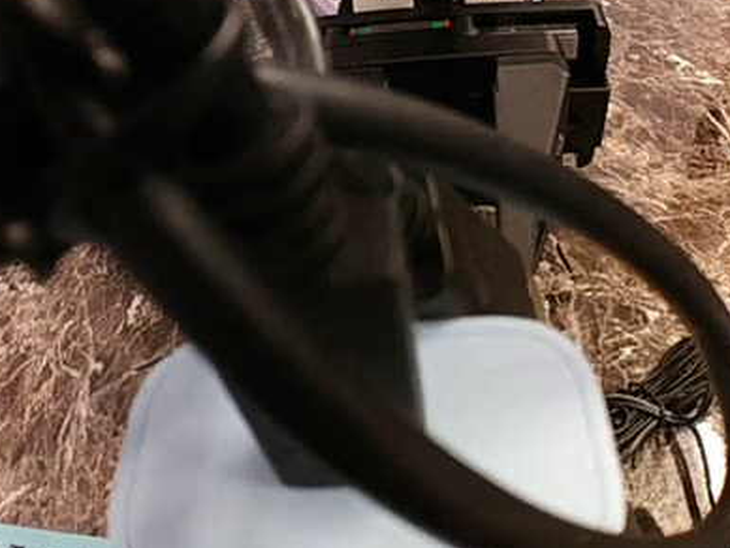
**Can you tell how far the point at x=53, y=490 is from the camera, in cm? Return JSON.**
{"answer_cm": 19.6}

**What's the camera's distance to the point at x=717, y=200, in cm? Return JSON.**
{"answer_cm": 26.4}

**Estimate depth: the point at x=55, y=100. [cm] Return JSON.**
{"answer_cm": 3.5}

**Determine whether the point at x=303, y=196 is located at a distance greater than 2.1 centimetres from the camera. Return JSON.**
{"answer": true}

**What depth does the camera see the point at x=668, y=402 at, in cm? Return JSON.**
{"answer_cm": 19.5}

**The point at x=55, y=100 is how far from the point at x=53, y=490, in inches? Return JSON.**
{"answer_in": 8.0}

